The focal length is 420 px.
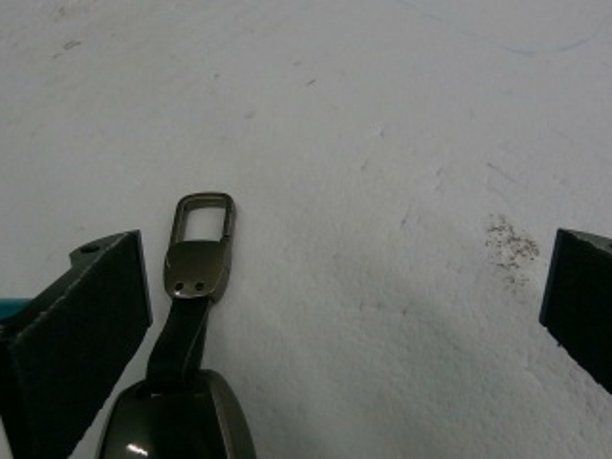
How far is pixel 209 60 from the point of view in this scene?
0.197 meters

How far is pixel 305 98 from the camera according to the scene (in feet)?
0.596

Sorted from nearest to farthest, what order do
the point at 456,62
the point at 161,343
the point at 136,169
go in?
the point at 161,343
the point at 136,169
the point at 456,62

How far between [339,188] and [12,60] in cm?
17.9

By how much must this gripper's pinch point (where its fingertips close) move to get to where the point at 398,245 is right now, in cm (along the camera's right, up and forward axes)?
(2.5, 0.1, 3.1)

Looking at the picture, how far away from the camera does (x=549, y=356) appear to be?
0.123m

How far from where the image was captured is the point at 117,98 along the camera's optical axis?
186 millimetres

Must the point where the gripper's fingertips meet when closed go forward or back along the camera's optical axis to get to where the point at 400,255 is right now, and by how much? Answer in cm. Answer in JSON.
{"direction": "forward", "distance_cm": 2.9}

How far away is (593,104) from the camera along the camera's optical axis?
174 millimetres

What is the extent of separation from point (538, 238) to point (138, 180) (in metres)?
0.148

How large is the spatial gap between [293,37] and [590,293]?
0.569ft

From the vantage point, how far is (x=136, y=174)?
163 millimetres

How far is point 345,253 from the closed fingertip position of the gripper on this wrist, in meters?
0.031

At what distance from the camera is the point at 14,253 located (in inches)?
5.79

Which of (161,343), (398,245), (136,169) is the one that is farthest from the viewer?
(136,169)

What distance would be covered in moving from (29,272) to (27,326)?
0.103 metres

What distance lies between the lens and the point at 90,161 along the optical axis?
16.8cm

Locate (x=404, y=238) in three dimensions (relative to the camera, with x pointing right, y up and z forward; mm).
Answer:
(34, -3, 145)

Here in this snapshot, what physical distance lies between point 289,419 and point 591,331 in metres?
0.078

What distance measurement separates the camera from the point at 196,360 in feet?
0.383

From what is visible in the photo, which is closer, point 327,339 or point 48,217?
point 327,339

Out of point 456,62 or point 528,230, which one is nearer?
point 528,230

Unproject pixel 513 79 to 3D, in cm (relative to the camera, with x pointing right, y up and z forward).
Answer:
(9.1, 6.6, 18.3)

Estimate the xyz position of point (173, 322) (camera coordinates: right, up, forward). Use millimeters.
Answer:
(-39, -27, 121)

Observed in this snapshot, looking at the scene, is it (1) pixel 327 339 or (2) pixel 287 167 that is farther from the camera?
(2) pixel 287 167

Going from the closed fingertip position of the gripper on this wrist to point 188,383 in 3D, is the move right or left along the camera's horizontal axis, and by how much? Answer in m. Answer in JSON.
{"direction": "left", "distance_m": 0.038}

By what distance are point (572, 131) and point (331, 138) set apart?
3.79 inches
